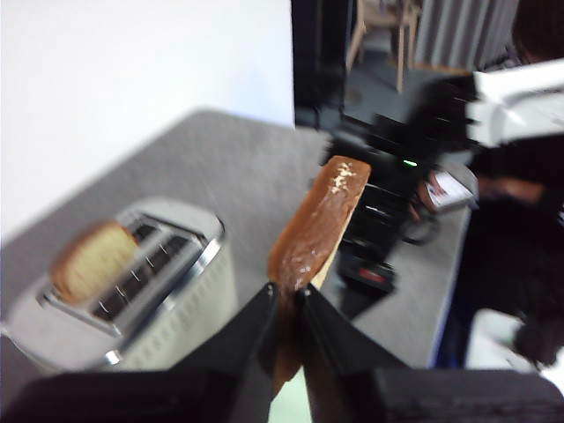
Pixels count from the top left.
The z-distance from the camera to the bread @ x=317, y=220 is 13.4 centimeters.
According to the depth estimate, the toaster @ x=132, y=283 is 46.3 centimeters from the camera.
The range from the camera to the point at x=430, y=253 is 72.4 centimeters.
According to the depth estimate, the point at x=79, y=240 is 45.6 centimeters from the camera.
